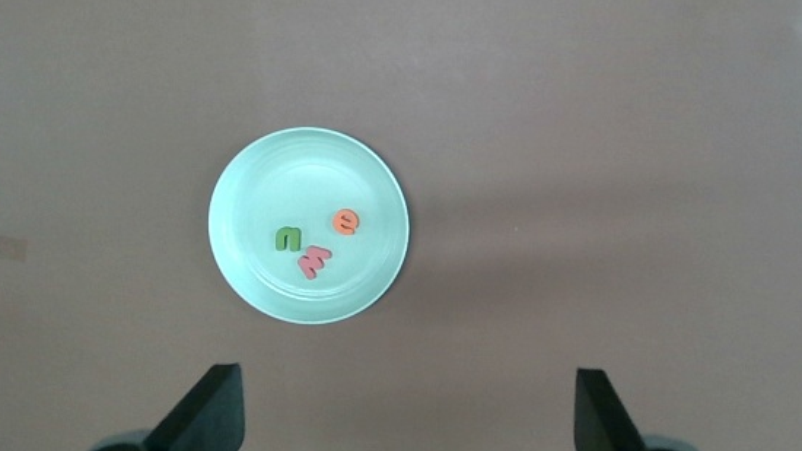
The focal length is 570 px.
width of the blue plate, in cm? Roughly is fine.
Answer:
approximately 20cm
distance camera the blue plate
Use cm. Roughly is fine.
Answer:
approximately 58cm
